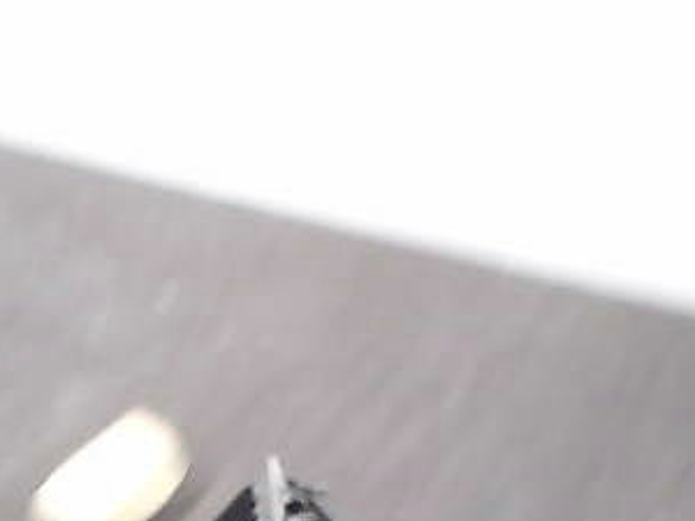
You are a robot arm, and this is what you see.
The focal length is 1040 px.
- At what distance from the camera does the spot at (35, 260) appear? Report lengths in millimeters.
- 847mm
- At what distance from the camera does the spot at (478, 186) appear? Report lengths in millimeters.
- 858mm
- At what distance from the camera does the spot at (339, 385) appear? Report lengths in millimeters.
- 701mm
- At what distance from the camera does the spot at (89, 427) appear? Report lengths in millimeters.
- 656mm
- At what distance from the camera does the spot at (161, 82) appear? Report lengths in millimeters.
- 948mm
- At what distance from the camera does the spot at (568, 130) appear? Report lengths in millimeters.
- 804mm
